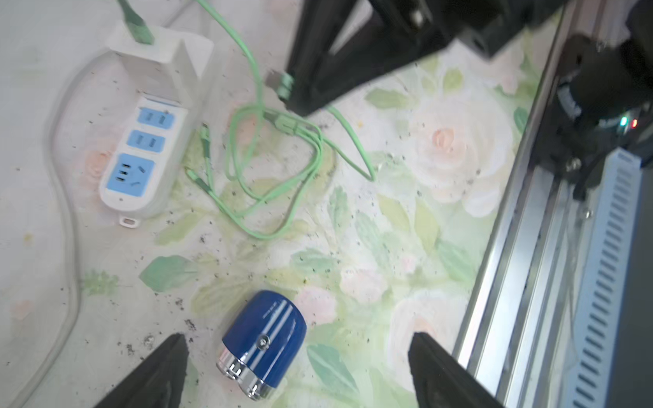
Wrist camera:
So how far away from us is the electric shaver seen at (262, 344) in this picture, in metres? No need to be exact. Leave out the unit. 0.20
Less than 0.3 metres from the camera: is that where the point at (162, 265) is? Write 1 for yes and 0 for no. 1
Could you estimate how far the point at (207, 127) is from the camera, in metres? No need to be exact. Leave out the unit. 0.28
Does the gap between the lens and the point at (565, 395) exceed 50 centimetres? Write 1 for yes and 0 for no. 0
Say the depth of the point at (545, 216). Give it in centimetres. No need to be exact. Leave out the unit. 31
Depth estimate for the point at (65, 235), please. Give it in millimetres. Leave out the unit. 232
